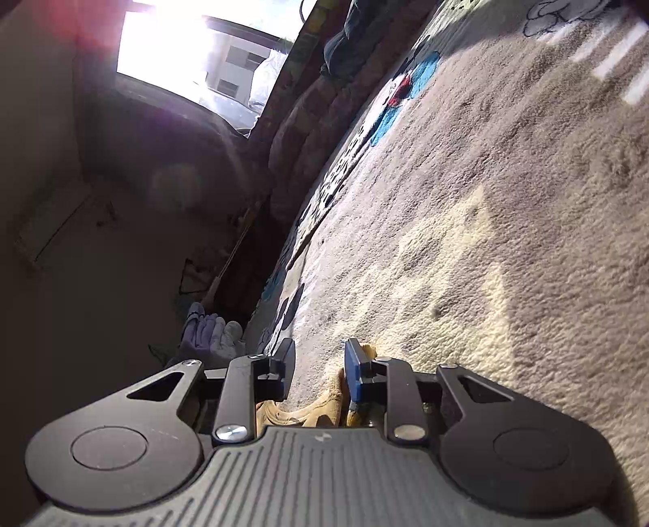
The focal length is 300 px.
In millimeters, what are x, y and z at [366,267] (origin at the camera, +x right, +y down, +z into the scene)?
(34, -5, 218)

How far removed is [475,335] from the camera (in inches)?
3.66

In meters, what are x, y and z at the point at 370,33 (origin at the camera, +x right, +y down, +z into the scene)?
(0.163, -0.769, 0.733)

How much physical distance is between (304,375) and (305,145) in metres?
1.141

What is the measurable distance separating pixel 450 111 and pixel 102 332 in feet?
6.826

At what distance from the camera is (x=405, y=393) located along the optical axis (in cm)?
7.2

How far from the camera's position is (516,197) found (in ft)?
0.320

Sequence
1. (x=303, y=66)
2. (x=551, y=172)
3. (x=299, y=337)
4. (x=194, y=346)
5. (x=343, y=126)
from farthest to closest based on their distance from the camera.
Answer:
(x=303, y=66)
(x=343, y=126)
(x=194, y=346)
(x=299, y=337)
(x=551, y=172)

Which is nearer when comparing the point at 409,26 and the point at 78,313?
the point at 409,26

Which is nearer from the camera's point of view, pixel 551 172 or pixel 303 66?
pixel 551 172

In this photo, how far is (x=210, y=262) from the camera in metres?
2.014

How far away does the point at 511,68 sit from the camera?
4.82 inches

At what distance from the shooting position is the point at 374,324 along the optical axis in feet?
0.557

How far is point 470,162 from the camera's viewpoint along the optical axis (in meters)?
0.141

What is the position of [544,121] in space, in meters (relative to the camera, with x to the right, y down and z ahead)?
(0.096, -0.065, 0.090)

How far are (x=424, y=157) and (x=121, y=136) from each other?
2.332 metres

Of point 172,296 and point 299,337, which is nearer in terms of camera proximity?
point 299,337

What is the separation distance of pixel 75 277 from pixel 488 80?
7.680ft

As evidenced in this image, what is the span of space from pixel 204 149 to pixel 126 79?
2.769ft

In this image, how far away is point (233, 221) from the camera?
2143 millimetres

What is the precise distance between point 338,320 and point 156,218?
2.287 m

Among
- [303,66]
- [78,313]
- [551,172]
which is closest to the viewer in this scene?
[551,172]

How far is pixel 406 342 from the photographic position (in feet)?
0.429
